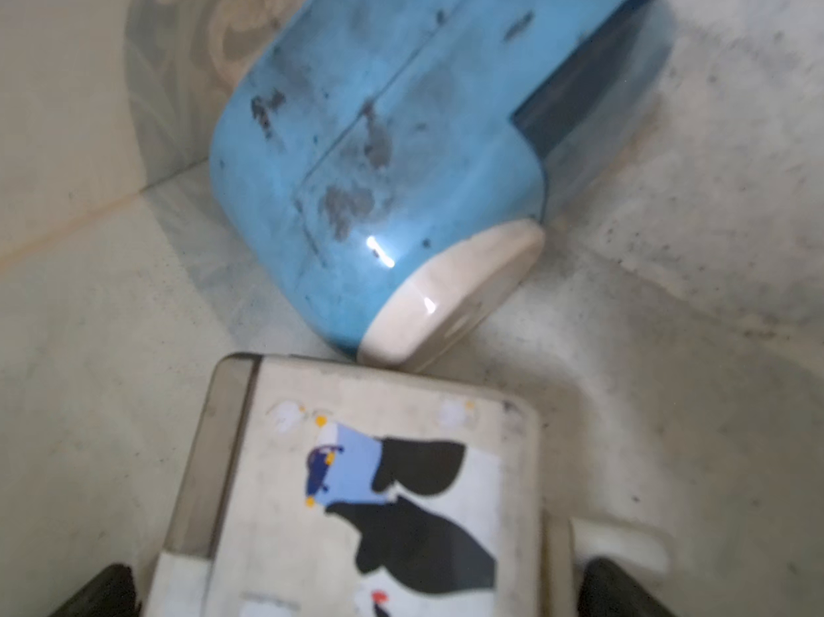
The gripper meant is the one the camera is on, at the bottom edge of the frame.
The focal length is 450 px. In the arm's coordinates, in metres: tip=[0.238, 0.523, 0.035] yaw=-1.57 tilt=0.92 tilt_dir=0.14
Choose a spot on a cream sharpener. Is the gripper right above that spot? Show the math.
Cream sharpener: at (350, 516)
Spot straight below the gripper: (353, 599)
Error right in the image ~ 0.004 m
Error up in the image ~ 0.012 m
Image right, in the arm's axes = (cos(yaw), sin(yaw)) = (cos(-1.57), sin(-1.57)) = (0.001, -1.000)
Image up, in the arm's axes = (-sin(yaw), cos(yaw)) = (1.000, 0.001)
Move = error right * image right + error up * image up = 0.004 * (0.001, -1.000) + 0.012 * (1.000, 0.001) = (0.012, -0.004) m
Goal = tip + move = (0.238, 0.523) + (0.012, -0.004) = (0.250, 0.519) m
Length of the move = sqrt(0.012**2 + (-0.004)**2) = 0.013 m
Lined up (within 0.02 m)? 0.013 < 0.02, so yes
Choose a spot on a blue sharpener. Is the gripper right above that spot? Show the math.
Blue sharpener: at (383, 152)
Spot straight below the gripper: (353, 599)
Error right in the image ~ 0.013 m
Error up in the image ~ 0.067 m
Image right, in the arm's axes = (cos(yaw), sin(yaw)) = (cos(-1.57), sin(-1.57)) = (0.001, -1.000)
Image up, in the arm's axes = (-sin(yaw), cos(yaw)) = (1.000, 0.001)
Move = error right * image right + error up * image up = 0.013 * (0.001, -1.000) + 0.067 * (1.000, 0.001) = (0.067, -0.013) m
Goal = tip + move = (0.238, 0.523) + (0.067, -0.013) = (0.305, 0.510) m
Length of the move = sqrt(0.067**2 + (-0.013)**2) = 0.068 m
Lined up (within 0.02 m)? 0.068 >= 0.02, so no
